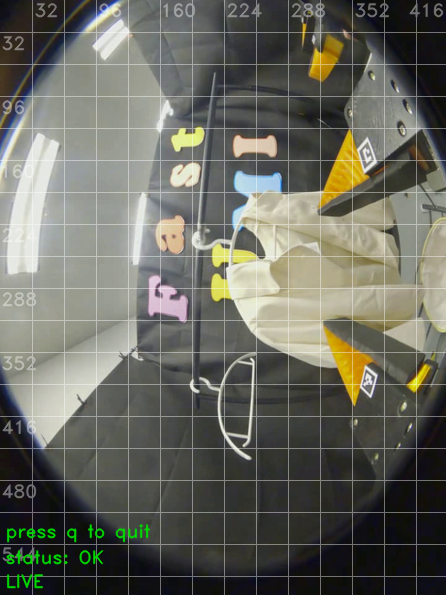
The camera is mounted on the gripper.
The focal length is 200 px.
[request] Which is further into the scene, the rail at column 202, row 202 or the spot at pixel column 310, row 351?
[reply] The rail at column 202, row 202.
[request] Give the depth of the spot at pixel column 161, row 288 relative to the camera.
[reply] 133.6cm.
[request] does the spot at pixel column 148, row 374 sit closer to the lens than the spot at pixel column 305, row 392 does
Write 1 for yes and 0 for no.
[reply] 0
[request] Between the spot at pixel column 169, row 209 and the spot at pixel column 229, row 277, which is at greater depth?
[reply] The spot at pixel column 169, row 209.
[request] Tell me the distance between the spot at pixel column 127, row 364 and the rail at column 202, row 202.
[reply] 149.0cm.
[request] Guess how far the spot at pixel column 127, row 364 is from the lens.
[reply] 137.8cm.
